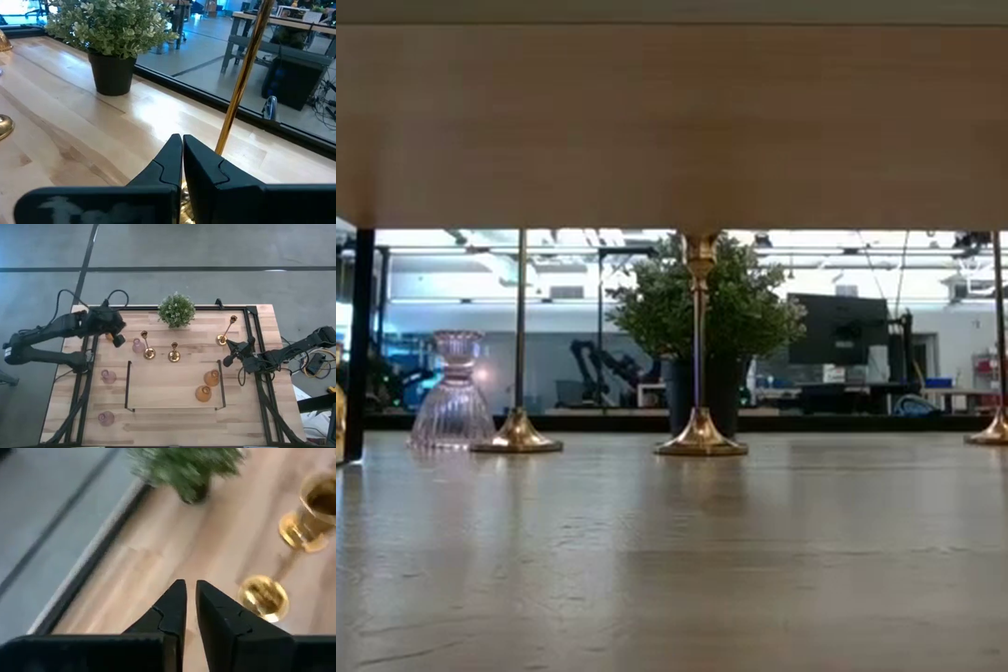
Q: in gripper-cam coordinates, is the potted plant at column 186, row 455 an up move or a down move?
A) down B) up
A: B)
